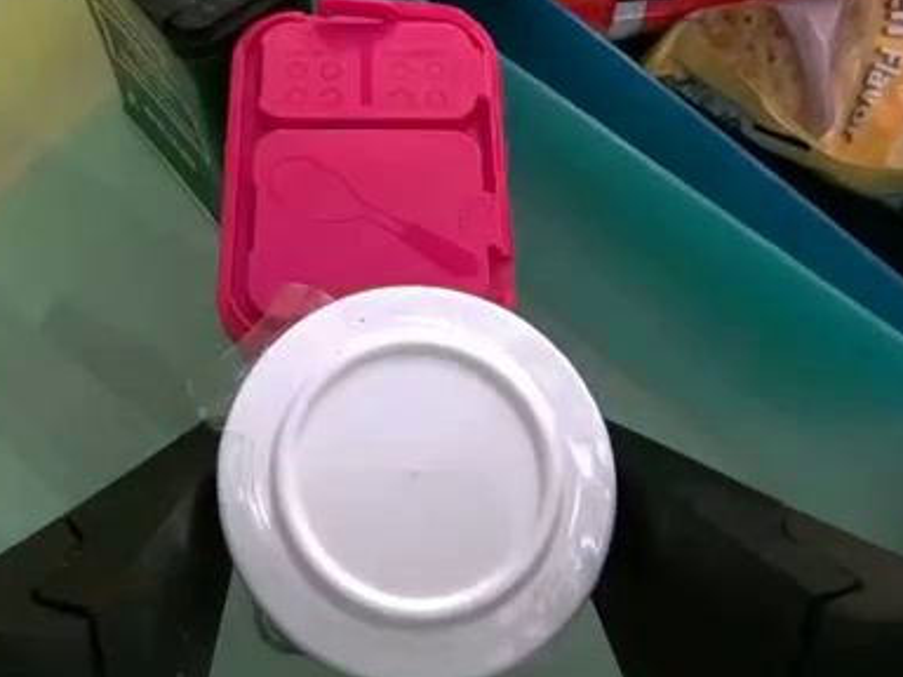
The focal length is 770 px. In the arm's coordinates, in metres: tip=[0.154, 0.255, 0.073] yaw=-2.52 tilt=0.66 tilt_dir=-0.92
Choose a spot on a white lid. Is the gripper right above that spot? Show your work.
White lid: pixel (417, 480)
Spot straight below the gripper: (416, 457)
Error right in the picture ~ -0.002 m
Error up in the picture ~ -0.006 m
Picture right, in the arm's axes = (cos(yaw), sin(yaw)) = (cos(-2.52), sin(-2.52)) = (-0.813, -0.582)
Picture up, in the arm's axes = (-sin(yaw), cos(yaw)) = (0.582, -0.813)
Move = error right * picture right + error up * picture up = -0.002 * (-0.813, -0.582) + (-0.006) * (0.582, -0.813) = (-0.002, 0.006) m
Goal = tip + move = (0.154, 0.255) + (-0.002, 0.006) = (0.152, 0.261) m
Distance to move = sqrt((-0.002)**2 + 0.006**2) = 0.006 m
Lined up (within 0.02 m)? 0.006 < 0.02, so yes
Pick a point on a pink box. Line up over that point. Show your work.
Pink box: pixel (368, 153)
Spot straight below the gripper: (416, 457)
Error right in the picture ~ -0.006 m
Error up in the picture ~ 0.053 m
Picture right, in the arm's axes = (cos(yaw), sin(yaw)) = (cos(-2.52), sin(-2.52)) = (-0.813, -0.582)
Picture up, in the arm's axes = (-sin(yaw), cos(yaw)) = (0.582, -0.813)
Move = error right * picture right + error up * picture up = -0.006 * (-0.813, -0.582) + 0.053 * (0.582, -0.813) = (0.036, -0.040) m
Goal = tip + move = (0.154, 0.255) + (0.036, -0.040) = (0.190, 0.215) m
Distance to move = sqrt(0.036**2 + (-0.040)**2) = 0.054 m
Already lined up (within 0.02 m)? 0.054 >= 0.02, so no
